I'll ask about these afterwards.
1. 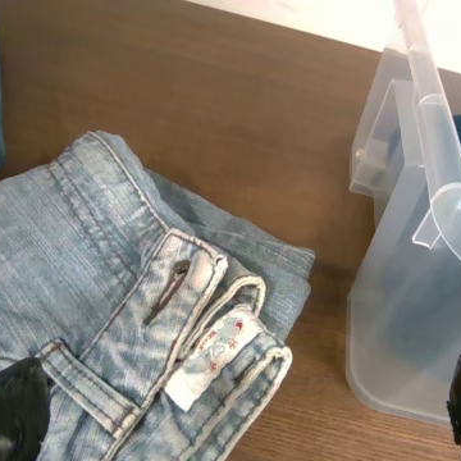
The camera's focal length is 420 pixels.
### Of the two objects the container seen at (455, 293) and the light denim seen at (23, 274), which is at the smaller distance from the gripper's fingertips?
The container.

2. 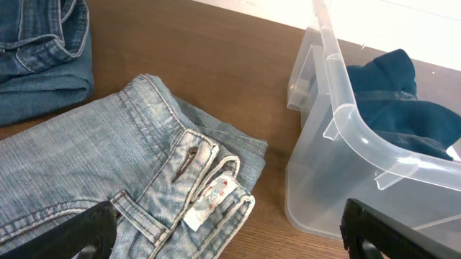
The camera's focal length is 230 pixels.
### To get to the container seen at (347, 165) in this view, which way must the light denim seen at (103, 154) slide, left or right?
Right.

